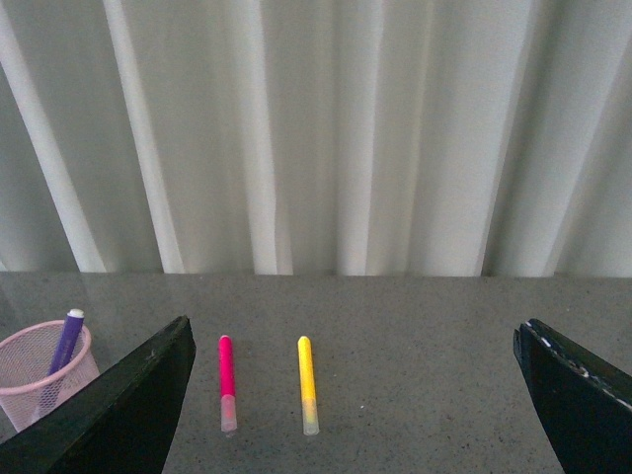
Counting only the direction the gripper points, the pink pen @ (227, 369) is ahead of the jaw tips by 24.3 centimeters.
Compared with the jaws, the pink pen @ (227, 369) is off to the left.
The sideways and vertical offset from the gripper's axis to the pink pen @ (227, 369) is 11.2 centimeters left and 28.7 centimeters down.
